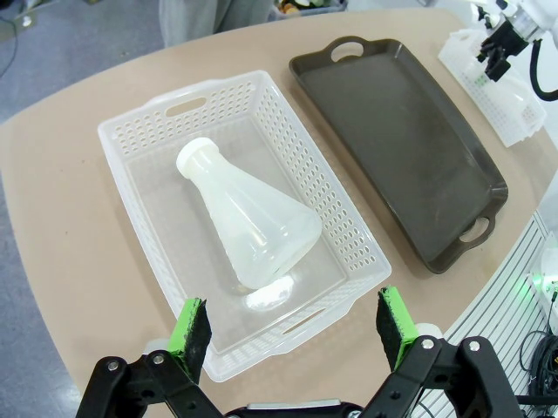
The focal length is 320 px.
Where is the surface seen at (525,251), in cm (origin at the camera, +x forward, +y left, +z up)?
(66.8, -67.0, -10.4)

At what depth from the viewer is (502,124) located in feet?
1.80

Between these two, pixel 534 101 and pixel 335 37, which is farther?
pixel 534 101

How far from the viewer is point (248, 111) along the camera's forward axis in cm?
41.8

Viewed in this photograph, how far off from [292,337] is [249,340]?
0.07 meters

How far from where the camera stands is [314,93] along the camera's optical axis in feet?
1.45

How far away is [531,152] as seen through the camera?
600mm

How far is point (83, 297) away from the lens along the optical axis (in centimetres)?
30.5

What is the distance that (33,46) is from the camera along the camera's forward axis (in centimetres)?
131.0

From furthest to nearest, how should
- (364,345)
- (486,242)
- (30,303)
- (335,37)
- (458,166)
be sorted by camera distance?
(30,303) > (335,37) > (458,166) > (486,242) > (364,345)

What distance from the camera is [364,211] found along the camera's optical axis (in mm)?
425

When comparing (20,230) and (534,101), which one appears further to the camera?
(534,101)

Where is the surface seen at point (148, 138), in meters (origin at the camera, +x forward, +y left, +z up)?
(0.354, 0.158, 0.091)

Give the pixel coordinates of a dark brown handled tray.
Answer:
(401, 148)

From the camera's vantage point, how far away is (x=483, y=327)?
56.4 centimetres

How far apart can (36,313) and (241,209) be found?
1228 millimetres

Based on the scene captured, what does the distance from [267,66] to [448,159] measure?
348 mm

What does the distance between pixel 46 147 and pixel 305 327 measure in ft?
1.32
